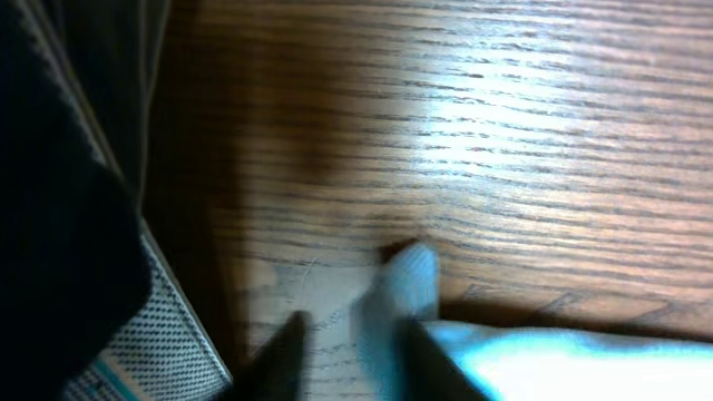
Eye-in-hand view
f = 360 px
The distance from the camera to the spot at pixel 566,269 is 11.8 centimeters.
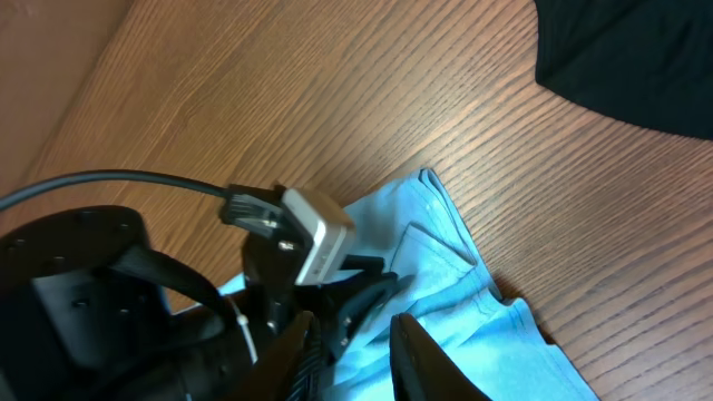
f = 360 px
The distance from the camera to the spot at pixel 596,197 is 26.5 centimeters.
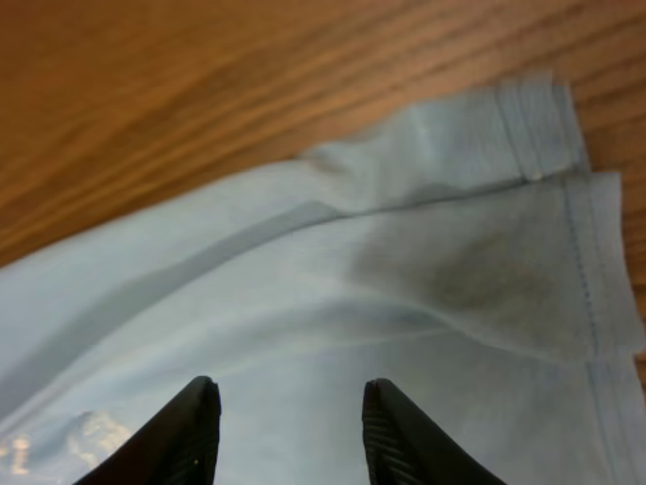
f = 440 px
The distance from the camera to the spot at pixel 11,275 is 24.4 centimeters.
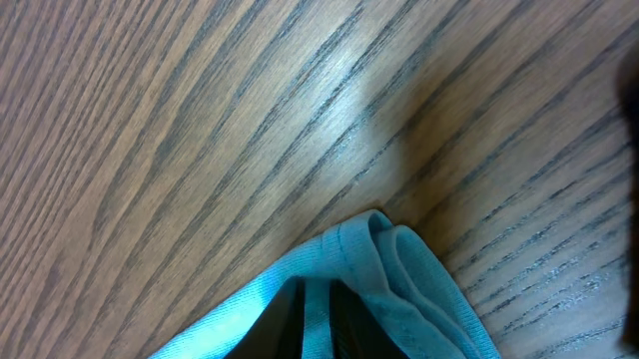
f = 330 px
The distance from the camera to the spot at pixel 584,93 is 7.1 centimeters.
